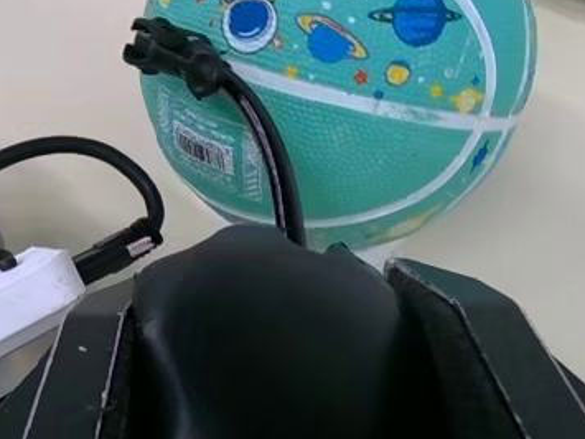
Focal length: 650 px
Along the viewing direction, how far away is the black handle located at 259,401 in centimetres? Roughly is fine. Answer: 7 centimeters.
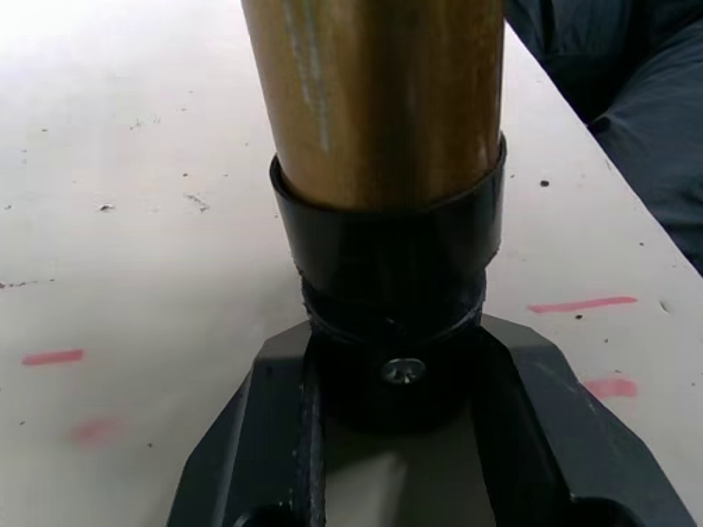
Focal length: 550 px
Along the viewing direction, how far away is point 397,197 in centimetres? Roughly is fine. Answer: 6 centimeters.
